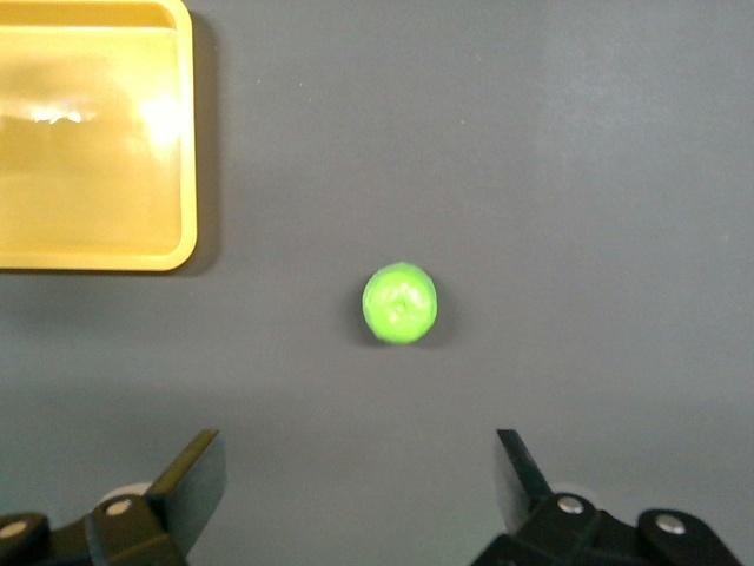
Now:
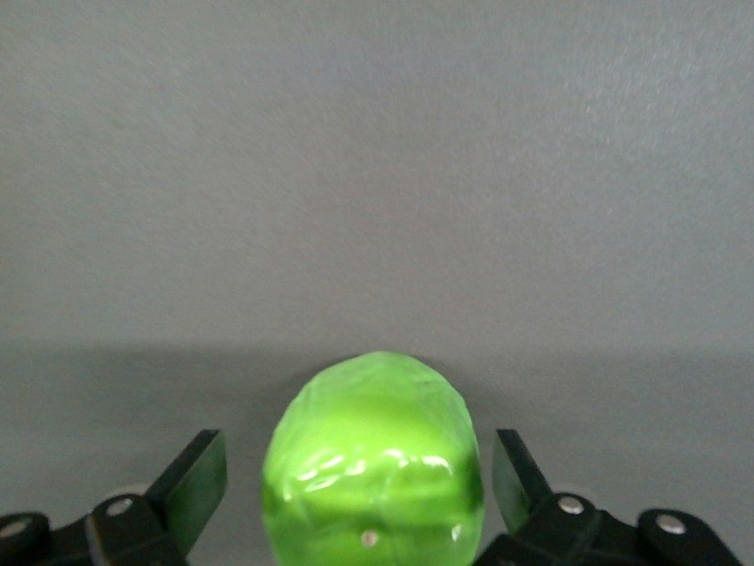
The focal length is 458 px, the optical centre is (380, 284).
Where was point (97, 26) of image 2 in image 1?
[285, 142]
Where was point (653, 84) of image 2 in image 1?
[502, 165]
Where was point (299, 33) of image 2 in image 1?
[364, 145]
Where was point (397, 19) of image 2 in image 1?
[402, 140]
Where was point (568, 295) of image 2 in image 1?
[469, 248]
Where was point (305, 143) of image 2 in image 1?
[366, 188]
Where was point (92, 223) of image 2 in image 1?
[280, 219]
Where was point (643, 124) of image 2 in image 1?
[498, 181]
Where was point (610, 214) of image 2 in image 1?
[486, 216]
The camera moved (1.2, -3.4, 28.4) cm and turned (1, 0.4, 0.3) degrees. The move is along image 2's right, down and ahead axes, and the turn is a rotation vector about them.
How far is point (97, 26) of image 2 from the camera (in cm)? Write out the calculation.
Match in image 1: (285, 142)
Lens distortion: small
With the camera's turn undone = (285, 142) rotated by (-1, -0.4, -0.3) degrees = (281, 151)
Parallax in x = 281 - 97 = 184 px
Pixels from centre = 281 - 380 = -99 px
Depth = (focal length × move right - pixels from centre × move ahead) / parallax = (458 × 1.2 - (-99) × 28.4) / 184 = (549.6 - (-2811.6)) / 184 = 3361.2 / 184 = 18.3 cm
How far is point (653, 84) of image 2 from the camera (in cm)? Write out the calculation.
Match in image 1: (502, 165)
Lens distortion: small
With the camera's turn undone = (502, 165) rotated by (-1, -0.4, -0.3) degrees = (497, 173)
Parallax in x = 497 - 653 = -156 px
Pixels from centre = 497 - 380 = 117 px
Depth = (focal length × move right - pixels from centre × move ahead) / parallax = (458 × 1.2 - 117 × 28.4) / (-156) = (549.6 - 3322.8) / (-156) = -2773.2 / (-156) = 17.8 cm
